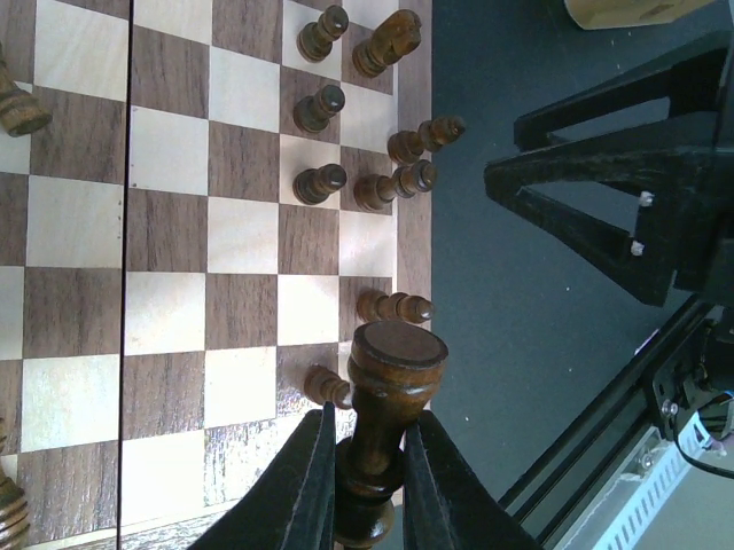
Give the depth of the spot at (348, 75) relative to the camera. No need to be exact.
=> About 0.21 m
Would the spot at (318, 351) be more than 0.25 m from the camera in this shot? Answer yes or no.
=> No
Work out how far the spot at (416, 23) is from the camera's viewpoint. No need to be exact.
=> About 0.19 m
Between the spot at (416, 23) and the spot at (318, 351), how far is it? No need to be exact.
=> About 0.15 m
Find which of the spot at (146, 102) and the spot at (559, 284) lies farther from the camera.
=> The spot at (559, 284)
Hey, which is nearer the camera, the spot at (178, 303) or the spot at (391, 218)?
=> The spot at (178, 303)
